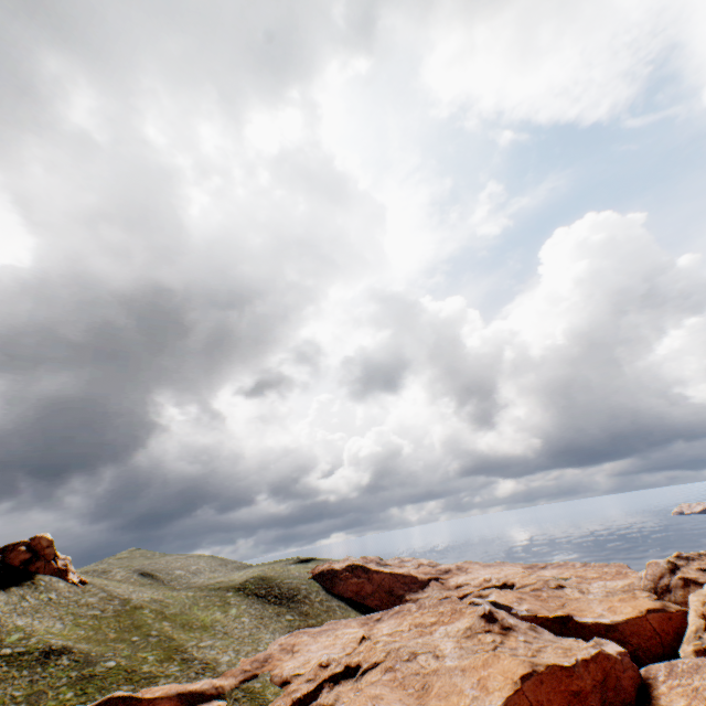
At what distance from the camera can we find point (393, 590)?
246ft

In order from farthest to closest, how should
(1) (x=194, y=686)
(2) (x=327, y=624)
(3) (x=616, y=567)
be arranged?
(3) (x=616, y=567), (2) (x=327, y=624), (1) (x=194, y=686)

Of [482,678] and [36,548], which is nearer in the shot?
[482,678]

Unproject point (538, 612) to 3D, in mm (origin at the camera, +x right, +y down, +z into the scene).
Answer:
(29158, 40753, 55375)

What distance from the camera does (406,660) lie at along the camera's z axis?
41.2m

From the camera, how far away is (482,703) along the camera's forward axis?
1267 inches

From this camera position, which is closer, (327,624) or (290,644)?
(290,644)

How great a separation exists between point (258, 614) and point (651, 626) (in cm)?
5996

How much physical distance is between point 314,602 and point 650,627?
53151 mm

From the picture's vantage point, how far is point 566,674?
115ft

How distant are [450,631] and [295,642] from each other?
2322cm

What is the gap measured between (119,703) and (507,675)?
130ft

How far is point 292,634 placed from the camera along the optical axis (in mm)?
55062

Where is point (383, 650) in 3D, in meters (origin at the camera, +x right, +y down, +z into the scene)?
(3.71, 36.37, 43.19)

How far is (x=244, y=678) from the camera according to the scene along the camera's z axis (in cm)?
4431

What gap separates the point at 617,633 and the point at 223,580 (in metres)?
74.0

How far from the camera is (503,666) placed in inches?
1414

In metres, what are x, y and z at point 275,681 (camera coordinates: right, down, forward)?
(-9.80, 41.34, 44.47)

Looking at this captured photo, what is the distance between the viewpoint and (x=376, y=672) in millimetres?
39875

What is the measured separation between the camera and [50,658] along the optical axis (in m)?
44.3

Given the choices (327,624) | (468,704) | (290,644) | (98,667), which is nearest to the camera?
(468,704)

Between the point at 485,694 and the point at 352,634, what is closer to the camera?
the point at 485,694

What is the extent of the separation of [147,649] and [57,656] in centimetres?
1013
